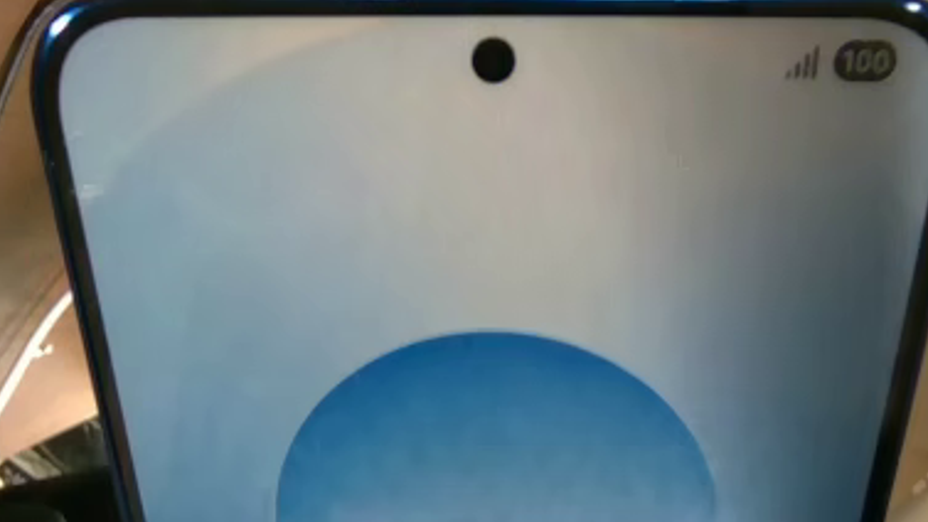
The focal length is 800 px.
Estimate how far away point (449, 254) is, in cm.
7.0
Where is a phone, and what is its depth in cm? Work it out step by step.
Pixel: (505, 237)
Opposite edges: (99, 403), (909, 403)
Size in pixels = 909 − 99 = 810 px
Real size ≈ 7.7 cm
Distance from the camera = focal length × real size ÷ size in pixels = 800 × 7.7 ÷ 810 = 7.6 cm
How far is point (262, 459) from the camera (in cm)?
7.8
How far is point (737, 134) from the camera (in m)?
0.065
